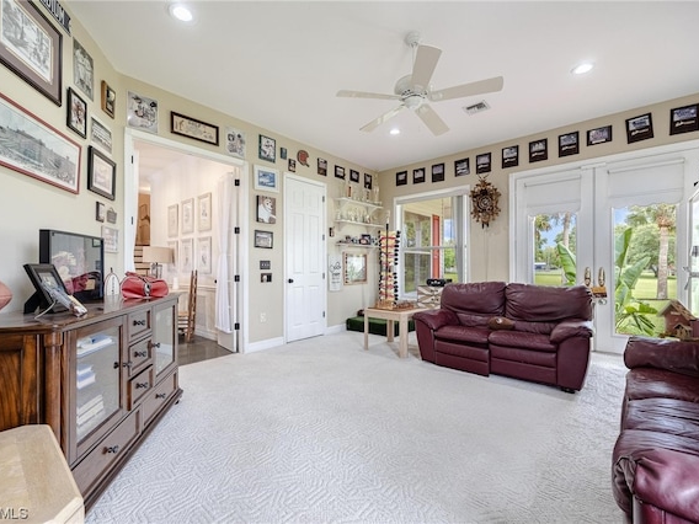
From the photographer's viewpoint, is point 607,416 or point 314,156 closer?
point 607,416

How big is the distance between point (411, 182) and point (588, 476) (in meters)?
4.98

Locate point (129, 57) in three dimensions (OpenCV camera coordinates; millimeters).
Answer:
(-1963, -1826, 2855)

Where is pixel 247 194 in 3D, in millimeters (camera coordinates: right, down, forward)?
(-1334, -877, 4232)

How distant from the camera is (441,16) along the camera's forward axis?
7.98ft

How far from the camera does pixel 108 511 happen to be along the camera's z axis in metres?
1.50

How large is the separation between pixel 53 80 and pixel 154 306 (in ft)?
5.24

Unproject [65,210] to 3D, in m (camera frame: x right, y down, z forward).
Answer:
(-1.97, -0.36, 2.21)

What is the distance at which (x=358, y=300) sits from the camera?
6.11m

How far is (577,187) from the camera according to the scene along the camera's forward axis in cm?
446

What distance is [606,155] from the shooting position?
422cm

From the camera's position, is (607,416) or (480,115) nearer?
(607,416)

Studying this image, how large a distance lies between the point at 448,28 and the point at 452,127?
1974 millimetres

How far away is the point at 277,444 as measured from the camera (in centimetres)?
208

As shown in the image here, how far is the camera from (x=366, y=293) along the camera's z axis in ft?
20.6

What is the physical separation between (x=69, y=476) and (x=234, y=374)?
273 cm

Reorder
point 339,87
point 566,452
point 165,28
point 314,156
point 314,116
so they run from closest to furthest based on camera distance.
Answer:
1. point 566,452
2. point 165,28
3. point 339,87
4. point 314,116
5. point 314,156

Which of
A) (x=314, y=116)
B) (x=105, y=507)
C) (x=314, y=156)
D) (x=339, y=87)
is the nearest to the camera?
(x=105, y=507)

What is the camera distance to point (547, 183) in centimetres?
468

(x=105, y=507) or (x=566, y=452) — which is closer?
(x=105, y=507)

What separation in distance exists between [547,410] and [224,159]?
4.19 meters

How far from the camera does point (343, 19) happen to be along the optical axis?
95.7 inches

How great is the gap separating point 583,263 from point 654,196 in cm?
104
